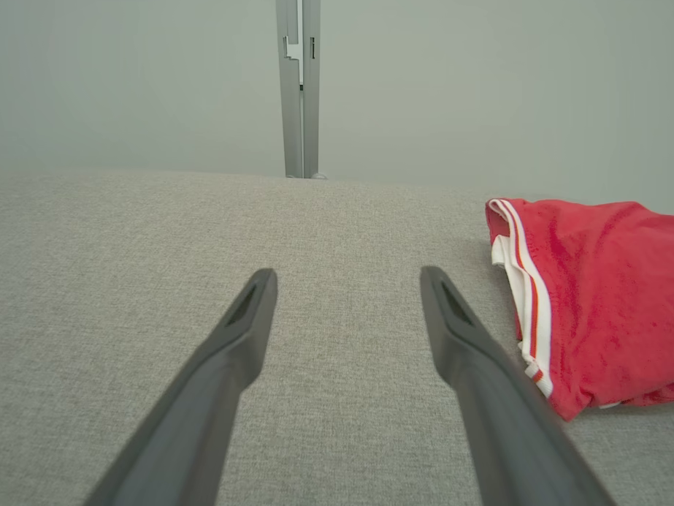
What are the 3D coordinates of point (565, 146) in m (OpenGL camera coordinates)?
(0.399, 0.186, -0.619)

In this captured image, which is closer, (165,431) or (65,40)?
(165,431)

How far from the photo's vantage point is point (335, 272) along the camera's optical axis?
0.282 metres

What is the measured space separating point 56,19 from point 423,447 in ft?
2.716

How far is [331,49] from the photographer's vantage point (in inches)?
22.97

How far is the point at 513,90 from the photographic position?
58.0 cm

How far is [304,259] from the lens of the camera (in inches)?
11.50

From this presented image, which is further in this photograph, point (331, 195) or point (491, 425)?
point (331, 195)

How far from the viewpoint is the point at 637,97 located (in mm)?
560

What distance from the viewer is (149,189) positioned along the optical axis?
38.8 centimetres

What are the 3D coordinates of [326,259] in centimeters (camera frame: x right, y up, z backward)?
(-0.9, -0.5, -29.4)

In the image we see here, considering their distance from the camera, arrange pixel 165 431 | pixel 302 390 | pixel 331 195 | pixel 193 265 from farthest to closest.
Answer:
pixel 331 195 → pixel 193 265 → pixel 302 390 → pixel 165 431

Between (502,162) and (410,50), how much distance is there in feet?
0.848

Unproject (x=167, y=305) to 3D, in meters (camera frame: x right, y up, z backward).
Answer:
(-0.118, -0.036, -0.246)

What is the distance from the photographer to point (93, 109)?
665 mm

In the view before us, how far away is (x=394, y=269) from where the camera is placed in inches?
11.44

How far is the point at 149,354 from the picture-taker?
0.216m

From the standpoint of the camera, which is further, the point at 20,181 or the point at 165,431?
the point at 20,181

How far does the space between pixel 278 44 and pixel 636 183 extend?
68.0cm

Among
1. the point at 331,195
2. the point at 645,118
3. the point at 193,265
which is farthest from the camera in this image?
the point at 645,118

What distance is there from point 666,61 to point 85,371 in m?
0.814

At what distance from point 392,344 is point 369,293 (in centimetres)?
4.6

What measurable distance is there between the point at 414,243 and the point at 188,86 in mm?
544
